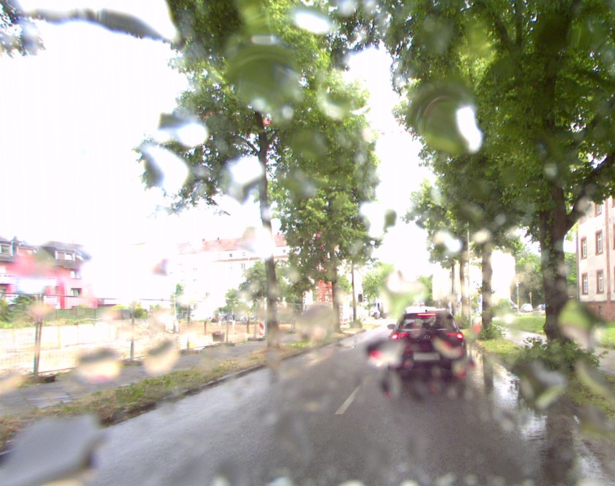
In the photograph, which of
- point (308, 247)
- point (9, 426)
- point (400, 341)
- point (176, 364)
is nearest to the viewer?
point (9, 426)

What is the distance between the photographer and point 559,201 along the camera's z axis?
9.11m

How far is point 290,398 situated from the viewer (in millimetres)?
8552

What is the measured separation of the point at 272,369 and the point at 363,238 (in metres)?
17.8

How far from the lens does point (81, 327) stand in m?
66.4

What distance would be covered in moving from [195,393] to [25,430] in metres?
3.44

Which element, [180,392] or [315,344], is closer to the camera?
[180,392]

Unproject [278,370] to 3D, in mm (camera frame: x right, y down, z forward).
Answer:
(-724, 3488, 13198)

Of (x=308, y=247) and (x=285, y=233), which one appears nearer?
(x=308, y=247)

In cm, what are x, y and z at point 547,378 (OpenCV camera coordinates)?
(464, 254, 808)

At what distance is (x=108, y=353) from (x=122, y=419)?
4703 cm

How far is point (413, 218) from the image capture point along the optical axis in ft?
109

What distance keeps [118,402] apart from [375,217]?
76.8 ft

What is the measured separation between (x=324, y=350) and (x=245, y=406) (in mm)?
11519

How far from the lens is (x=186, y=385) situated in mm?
10268

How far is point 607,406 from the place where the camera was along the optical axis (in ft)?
18.1

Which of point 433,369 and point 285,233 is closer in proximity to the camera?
point 433,369

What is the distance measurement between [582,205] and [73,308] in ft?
242

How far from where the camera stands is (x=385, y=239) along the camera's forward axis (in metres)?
30.4

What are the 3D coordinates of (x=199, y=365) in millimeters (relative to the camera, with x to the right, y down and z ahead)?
(-2975, 3515, 14182)

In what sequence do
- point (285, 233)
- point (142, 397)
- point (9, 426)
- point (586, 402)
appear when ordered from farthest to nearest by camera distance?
point (285, 233)
point (142, 397)
point (9, 426)
point (586, 402)

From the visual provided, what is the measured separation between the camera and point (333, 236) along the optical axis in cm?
2788

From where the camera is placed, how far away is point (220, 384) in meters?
11.4
